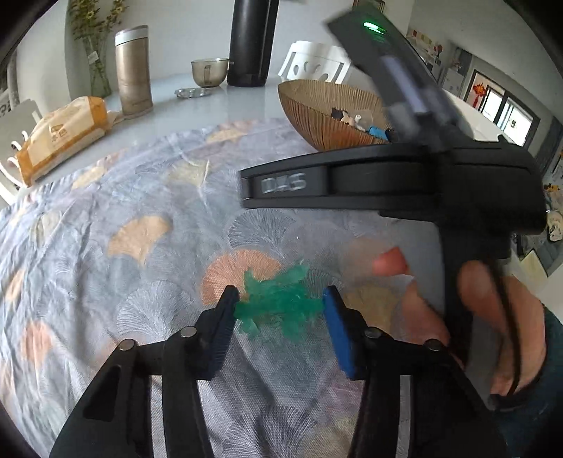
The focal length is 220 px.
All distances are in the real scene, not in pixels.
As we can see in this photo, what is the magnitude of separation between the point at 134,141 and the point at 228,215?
0.710 ft

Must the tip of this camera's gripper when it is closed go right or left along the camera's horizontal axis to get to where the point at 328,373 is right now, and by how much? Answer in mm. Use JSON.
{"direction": "right", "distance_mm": 29}

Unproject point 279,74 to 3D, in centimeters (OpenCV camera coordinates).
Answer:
(0.1, -72.1, 78.0)

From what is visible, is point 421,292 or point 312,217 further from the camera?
point 312,217

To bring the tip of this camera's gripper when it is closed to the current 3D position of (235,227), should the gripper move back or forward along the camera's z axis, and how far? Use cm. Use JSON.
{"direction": "forward", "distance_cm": 3.6}

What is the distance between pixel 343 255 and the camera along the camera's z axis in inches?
6.36

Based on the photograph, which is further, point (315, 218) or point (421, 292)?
point (315, 218)

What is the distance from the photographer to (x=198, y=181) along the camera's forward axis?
19.5 centimetres

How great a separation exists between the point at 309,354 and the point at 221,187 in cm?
15.8

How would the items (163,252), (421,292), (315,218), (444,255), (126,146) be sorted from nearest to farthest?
(444,255) < (421,292) < (163,252) < (315,218) < (126,146)

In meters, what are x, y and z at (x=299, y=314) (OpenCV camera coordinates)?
(0.012, 0.048, 0.126)

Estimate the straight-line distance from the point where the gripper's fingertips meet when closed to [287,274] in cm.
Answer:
1.8

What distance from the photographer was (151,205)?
0.169 metres

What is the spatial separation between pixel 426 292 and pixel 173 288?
145mm

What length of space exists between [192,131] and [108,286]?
23.4 cm

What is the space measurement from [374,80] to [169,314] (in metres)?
0.158

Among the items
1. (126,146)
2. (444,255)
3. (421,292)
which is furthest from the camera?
(126,146)

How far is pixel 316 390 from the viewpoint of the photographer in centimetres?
9.8

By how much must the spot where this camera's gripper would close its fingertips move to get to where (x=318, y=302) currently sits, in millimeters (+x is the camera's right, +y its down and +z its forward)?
(25, 7, 0)

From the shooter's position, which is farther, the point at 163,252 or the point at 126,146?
the point at 126,146

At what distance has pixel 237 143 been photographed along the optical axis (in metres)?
0.249

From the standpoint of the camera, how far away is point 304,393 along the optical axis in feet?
0.317

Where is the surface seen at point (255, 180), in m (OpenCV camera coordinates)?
(-0.010, -0.025, 0.095)

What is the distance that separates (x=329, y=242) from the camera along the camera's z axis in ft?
0.552

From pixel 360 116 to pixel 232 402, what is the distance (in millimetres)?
381

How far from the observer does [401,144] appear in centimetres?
4.9

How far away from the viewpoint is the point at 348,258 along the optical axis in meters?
0.160
